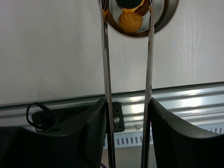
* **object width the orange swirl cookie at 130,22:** 4.1 centimeters.
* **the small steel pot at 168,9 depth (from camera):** 25.0 centimeters.
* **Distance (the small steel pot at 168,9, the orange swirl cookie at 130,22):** 6.5 centimeters.
